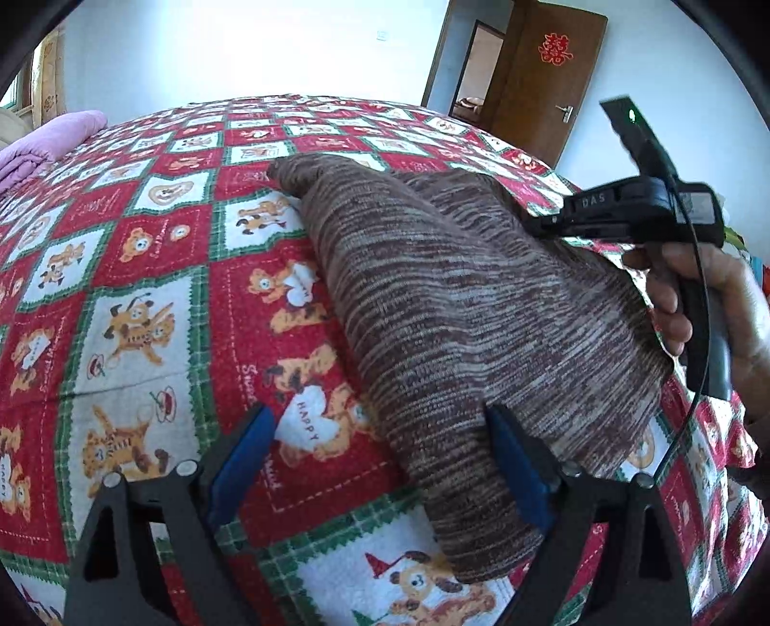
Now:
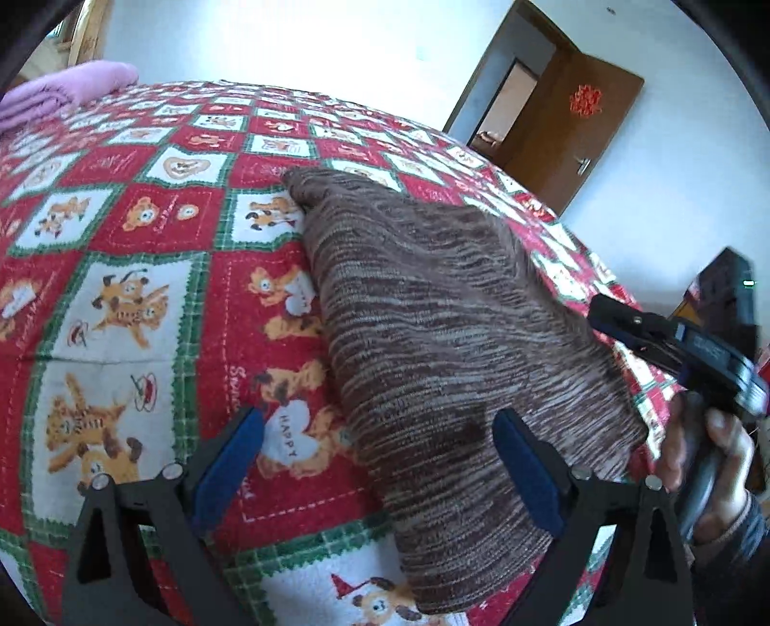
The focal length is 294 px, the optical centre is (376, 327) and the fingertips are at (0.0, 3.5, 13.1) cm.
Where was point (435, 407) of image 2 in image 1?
[457, 374]
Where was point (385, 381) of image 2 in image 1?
[405, 349]
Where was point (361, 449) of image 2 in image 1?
[383, 420]
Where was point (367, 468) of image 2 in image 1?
[388, 440]
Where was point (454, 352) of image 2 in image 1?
[468, 313]
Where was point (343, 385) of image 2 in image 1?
[363, 357]
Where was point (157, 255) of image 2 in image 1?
[157, 278]
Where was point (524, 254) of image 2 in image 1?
[521, 207]
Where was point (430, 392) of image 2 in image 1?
[452, 357]
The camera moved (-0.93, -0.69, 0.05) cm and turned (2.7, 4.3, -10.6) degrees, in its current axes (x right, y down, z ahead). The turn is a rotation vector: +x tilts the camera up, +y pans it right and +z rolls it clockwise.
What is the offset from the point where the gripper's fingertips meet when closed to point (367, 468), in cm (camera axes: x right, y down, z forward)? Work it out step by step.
In image 1: (388, 440)
Lens distortion: small
With the camera's turn undone = (388, 440) rotated by (-2.7, -4.3, 10.6) degrees = (343, 455)
Shift in x = 343 - 367 = -24 px
Pixels from centre = 343 - 376 = -33 px
Depth = (focal length * move right - pixels from centre * move ahead) / shift = (294 * (-0.93) - (-33) * 0.05) / (-24) = (-273.42 - (-1.65)) / (-24) = -271.77 / (-24) = 11.3 cm
Right of the camera: about -0.4 cm
Down from the camera: about 5.9 cm
Offset = (right, down, depth) - fingertips = (-0.4, 5.9, 11.3) - (0.0, 3.5, 13.1) = (-0.4, 2.4, -1.8) cm
Would the fingertips close on that exact spot? no
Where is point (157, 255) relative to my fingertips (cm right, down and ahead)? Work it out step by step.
In image 1: (157, 278)
Lens distortion: too large to triangulate
Estimated depth: about 14.5 cm
Right of the camera: about -14.0 cm
Down from the camera: about -4.6 cm
Offset = (right, down, depth) - fingertips = (-14.0, -4.6, 14.5) - (0.0, 3.5, 13.1) = (-14.0, -8.1, 1.4) cm
Would the fingertips close on that exact spot? no
